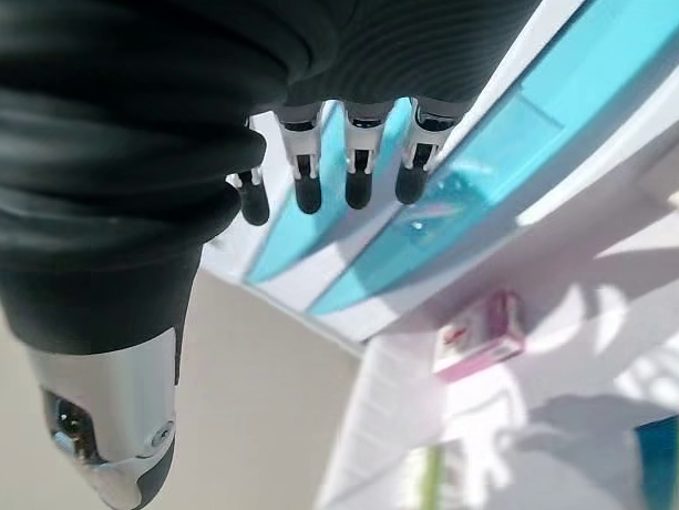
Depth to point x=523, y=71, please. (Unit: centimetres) Approximately 14.6 cm.
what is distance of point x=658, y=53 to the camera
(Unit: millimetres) Approximately 127 mm.
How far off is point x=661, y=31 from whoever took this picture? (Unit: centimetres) Approximately 12.2 cm.
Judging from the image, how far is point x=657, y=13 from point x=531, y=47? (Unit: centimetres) Approximately 4.0 cm.
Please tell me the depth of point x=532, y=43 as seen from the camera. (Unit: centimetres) Approximately 13.7 cm.
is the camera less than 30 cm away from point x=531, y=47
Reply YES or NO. YES.
